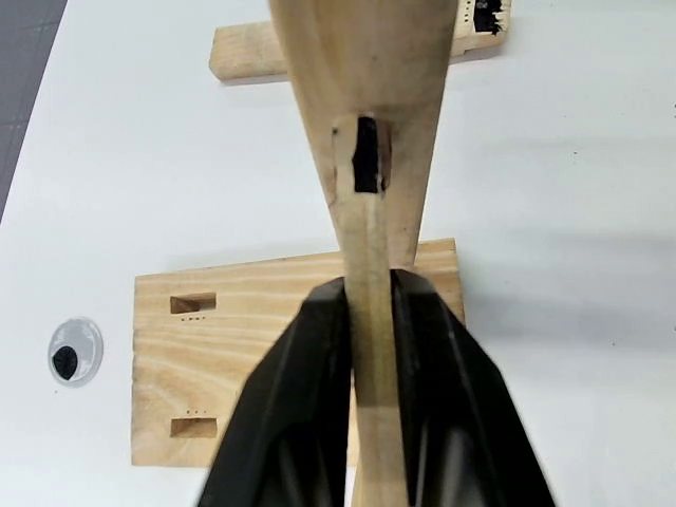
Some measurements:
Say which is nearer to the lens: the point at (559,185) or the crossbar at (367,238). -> The crossbar at (367,238) is closest.
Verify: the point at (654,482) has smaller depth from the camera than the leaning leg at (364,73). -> no
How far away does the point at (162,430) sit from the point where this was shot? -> Its depth is about 20 cm.
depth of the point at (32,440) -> It's roughly 26 cm from the lens.
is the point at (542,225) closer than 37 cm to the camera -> yes
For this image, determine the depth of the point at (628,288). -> About 19 cm from the camera.
